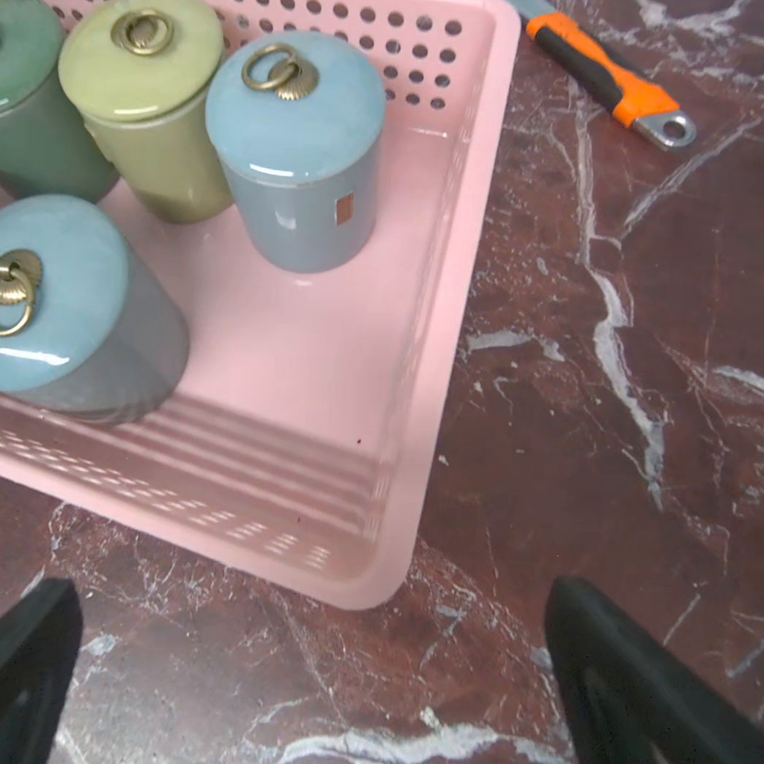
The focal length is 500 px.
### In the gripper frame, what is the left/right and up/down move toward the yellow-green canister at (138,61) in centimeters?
left 7.9 cm and up 8.6 cm

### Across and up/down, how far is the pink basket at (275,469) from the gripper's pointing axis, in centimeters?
left 1.9 cm and down 8.6 cm

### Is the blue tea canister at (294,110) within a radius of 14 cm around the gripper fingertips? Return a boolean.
false

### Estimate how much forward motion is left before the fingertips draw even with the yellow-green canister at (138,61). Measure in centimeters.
around 18.4 cm

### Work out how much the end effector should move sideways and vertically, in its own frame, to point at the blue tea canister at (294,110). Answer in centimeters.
left 0.8 cm and up 6.9 cm

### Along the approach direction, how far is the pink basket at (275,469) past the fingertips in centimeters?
around 12.9 cm

